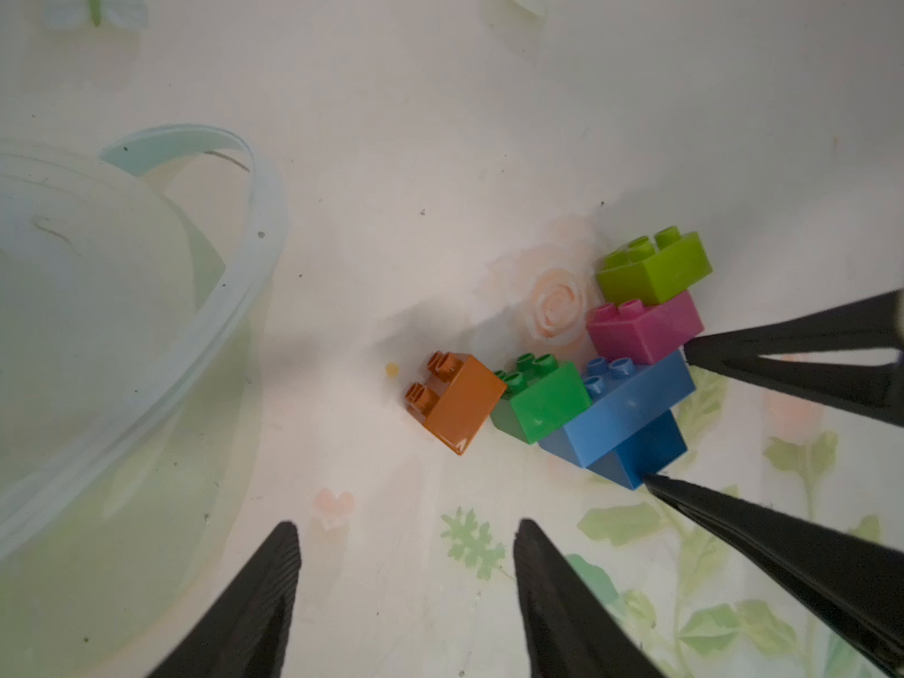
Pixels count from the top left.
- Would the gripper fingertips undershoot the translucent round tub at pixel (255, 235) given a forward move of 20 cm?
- no
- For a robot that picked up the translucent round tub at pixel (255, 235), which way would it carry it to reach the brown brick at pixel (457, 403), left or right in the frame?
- right
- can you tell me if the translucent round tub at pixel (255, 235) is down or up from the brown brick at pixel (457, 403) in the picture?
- up
